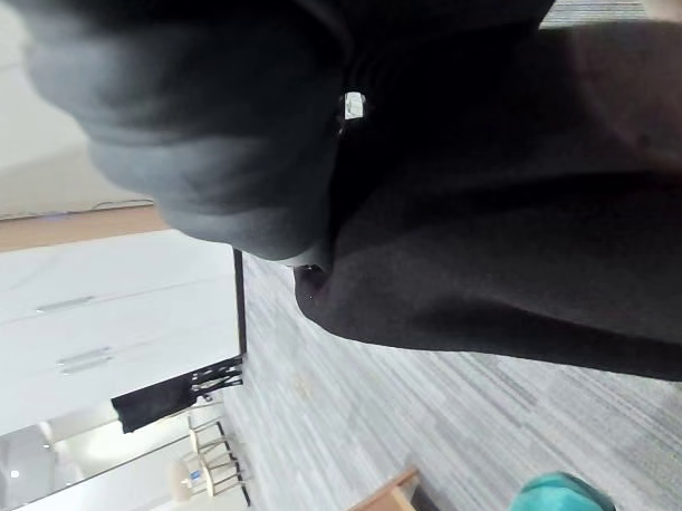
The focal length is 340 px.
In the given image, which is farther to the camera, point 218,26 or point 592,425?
point 592,425

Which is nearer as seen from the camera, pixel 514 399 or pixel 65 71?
pixel 65 71

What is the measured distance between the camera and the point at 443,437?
3.282 feet

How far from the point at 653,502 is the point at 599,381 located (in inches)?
9.66

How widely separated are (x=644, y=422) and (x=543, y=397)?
7.43 inches

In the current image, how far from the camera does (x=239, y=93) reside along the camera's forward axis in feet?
0.36

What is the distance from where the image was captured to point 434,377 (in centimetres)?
101.6

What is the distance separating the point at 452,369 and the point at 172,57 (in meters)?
1.02

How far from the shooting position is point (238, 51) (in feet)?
0.34

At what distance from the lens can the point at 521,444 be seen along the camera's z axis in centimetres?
84.6

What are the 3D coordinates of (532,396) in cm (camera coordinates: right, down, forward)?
(47.1, 34.8, 82.7)

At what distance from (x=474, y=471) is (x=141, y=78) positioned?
45.14 inches

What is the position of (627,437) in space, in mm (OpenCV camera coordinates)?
(592, 377, 687)

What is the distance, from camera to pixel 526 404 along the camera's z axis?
837mm

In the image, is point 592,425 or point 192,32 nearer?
point 192,32

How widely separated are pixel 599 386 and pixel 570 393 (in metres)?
0.06

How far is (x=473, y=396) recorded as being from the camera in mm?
927

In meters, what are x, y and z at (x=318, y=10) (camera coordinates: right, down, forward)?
(-0.008, -0.082, 0.115)

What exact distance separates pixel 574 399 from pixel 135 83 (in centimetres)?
96.5

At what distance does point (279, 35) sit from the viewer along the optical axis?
10.9 cm

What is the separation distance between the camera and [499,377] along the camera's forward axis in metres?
0.88
